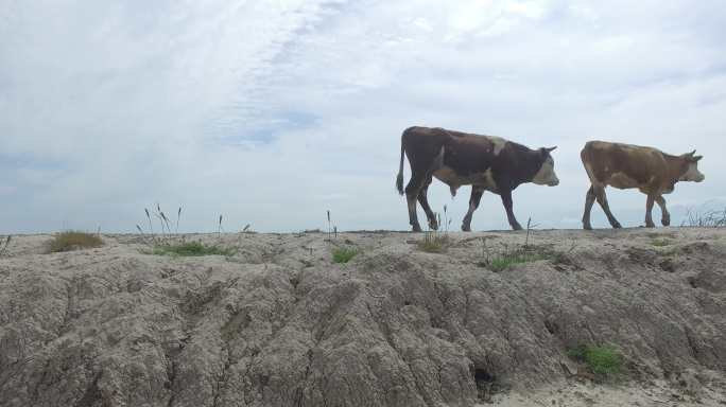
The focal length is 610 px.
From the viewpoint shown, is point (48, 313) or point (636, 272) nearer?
point (48, 313)

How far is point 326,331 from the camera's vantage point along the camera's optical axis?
5254mm

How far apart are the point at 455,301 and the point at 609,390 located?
1512mm

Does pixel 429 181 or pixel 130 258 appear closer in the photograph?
pixel 130 258

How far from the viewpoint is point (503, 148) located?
41.7ft

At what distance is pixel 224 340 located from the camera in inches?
204

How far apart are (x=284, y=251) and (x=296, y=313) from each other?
1937 millimetres

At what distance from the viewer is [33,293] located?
17.8 ft

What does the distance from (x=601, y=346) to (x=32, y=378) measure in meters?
4.83

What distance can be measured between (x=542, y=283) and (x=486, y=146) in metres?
6.44

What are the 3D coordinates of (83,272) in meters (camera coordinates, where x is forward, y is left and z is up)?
(5.79, 2.64, -0.66)

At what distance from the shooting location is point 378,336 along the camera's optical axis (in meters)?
5.20

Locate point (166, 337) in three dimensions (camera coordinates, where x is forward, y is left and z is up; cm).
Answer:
(510, 164, -112)

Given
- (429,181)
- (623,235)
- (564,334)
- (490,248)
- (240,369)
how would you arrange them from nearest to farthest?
(240,369)
(564,334)
(490,248)
(623,235)
(429,181)

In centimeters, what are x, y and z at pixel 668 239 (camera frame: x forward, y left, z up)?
(876, -436, -51)

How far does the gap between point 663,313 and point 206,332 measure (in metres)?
4.45

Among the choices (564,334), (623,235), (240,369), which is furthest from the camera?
(623,235)

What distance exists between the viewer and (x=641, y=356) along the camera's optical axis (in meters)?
5.65

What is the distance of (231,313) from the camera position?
5449mm

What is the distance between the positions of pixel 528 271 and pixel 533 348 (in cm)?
120

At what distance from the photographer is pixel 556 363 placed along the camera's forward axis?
541 centimetres

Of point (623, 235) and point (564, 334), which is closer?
point (564, 334)

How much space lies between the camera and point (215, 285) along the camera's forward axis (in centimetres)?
582
